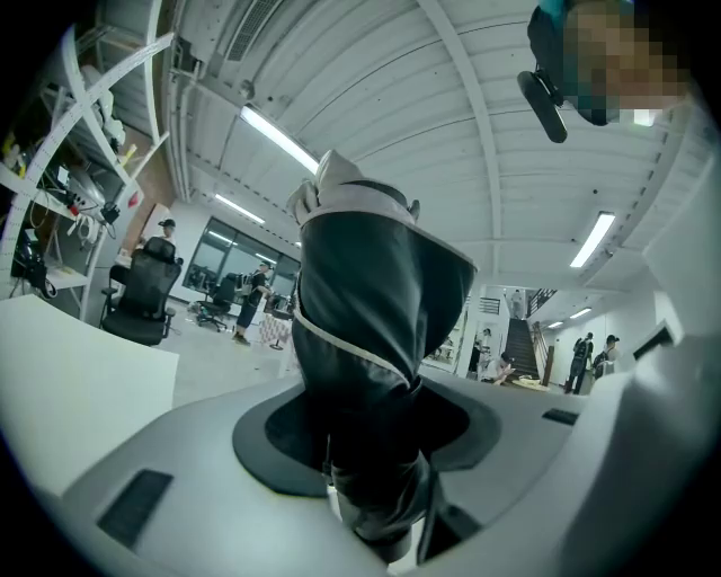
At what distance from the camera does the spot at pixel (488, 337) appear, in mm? 4750 millimetres
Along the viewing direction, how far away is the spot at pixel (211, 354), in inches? 69.8 inches
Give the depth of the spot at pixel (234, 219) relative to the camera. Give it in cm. 393.2 centimetres
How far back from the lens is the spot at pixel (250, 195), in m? 3.013 metres
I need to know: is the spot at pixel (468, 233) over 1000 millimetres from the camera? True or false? true
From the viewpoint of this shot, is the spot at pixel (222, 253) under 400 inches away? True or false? true
